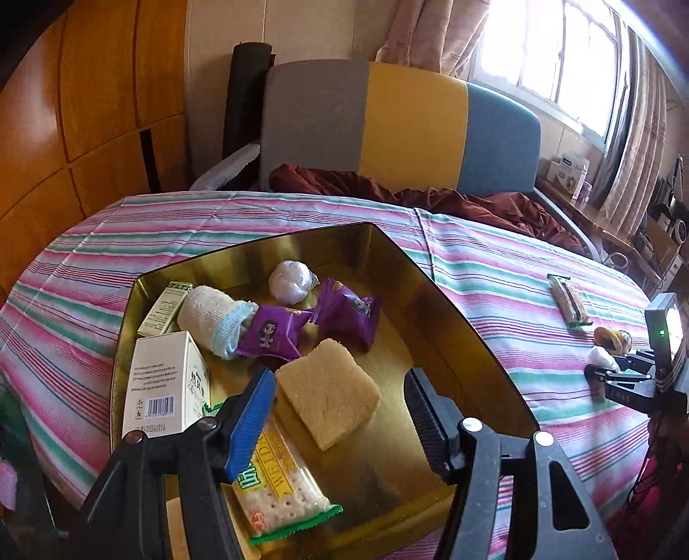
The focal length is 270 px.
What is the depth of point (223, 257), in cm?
25.1
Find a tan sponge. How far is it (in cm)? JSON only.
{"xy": [333, 395], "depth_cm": 16.0}
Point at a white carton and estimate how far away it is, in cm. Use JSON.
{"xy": [168, 374], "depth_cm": 14.4}
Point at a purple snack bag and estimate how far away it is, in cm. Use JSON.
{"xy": [345, 318], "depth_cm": 22.7}
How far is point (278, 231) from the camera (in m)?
0.362
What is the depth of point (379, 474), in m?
0.157
